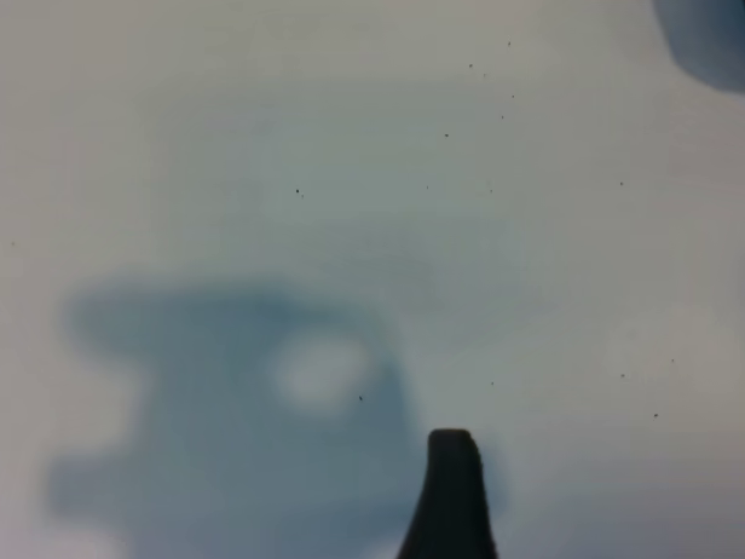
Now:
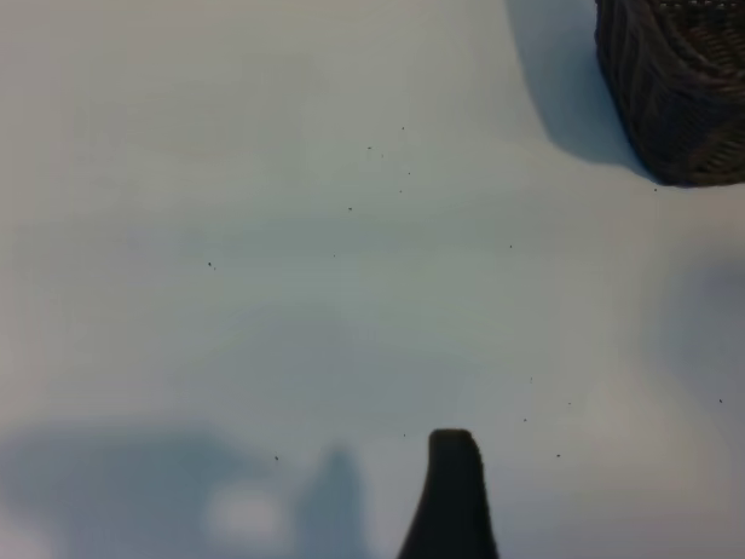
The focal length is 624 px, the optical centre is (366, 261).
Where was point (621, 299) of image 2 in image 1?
[729, 288]
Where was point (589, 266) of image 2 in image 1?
[696, 249]
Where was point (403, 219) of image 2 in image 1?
[489, 184]
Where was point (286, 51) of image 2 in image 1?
out of view
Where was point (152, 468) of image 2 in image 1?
[220, 433]
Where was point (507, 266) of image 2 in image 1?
[602, 244]
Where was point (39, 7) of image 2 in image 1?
out of view
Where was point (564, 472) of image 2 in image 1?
[646, 474]
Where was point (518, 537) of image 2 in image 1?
[590, 538]
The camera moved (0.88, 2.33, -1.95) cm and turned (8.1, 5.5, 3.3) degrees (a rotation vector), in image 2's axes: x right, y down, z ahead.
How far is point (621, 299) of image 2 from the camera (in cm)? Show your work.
In image 1: (729, 288)
Lens distortion: small
With the camera's turn undone = (729, 288) rotated by (-8.1, -5.5, -3.3) degrees = (660, 355)
Shift in y = 355 - 299 = 56 px
Pixels from centre = 355 - 261 = 94 px
Depth = (focal length · move down - pixels from centre · move ahead) / shift = (624 · 2.33 - 94 · (-1.95)) / 56 = (1453.92 - (-183.3)) / 56 = 1637.22 / 56 = 29.2 cm
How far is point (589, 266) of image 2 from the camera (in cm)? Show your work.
In image 1: (696, 249)
Lens distortion: small
With the camera's turn undone = (696, 249) rotated by (-8.1, -5.5, -3.3) degrees = (626, 320)
Shift in y = 320 - 266 = 54 px
Pixels from centre = 320 - 261 = 59 px
Depth = (focal length · move down - pixels from centre · move ahead) / shift = (624 · 2.33 - 59 · (-1.95)) / 54 = (1453.92 - (-115.05)) / 54 = 1568.97 / 54 = 29.1 cm
